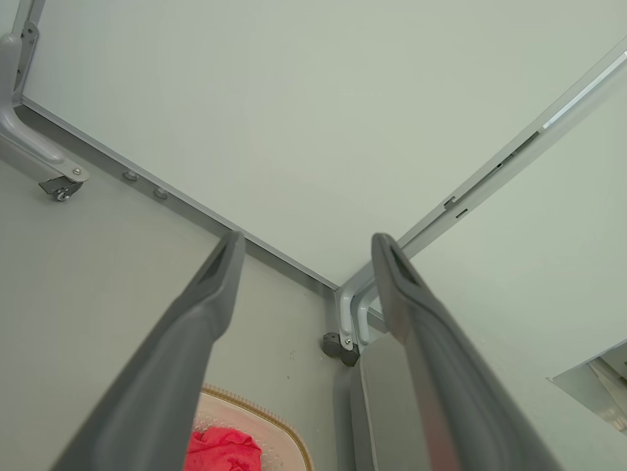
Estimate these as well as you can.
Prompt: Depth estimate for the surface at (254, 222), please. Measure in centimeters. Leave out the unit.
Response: 84.6

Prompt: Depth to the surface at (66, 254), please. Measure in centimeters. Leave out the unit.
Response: 57.4

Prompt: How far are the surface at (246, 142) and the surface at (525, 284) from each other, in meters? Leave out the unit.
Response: 0.928

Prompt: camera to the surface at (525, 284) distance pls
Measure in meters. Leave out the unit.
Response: 1.006

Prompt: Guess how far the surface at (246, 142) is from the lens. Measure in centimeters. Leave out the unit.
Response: 71.9

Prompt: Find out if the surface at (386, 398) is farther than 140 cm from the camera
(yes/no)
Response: no

